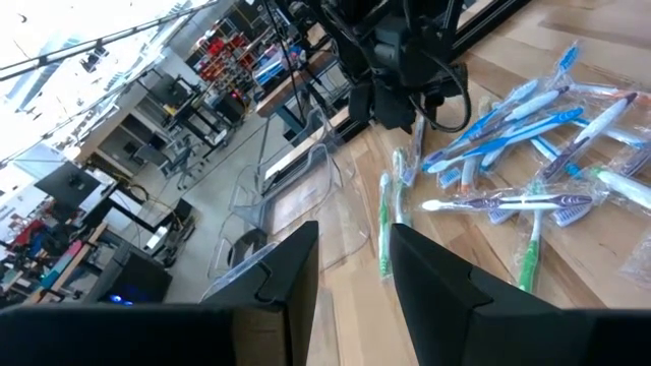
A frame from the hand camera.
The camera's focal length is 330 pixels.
The toothbrush seen at (615,110) sits 369 millimeters from the gripper's fingertips.
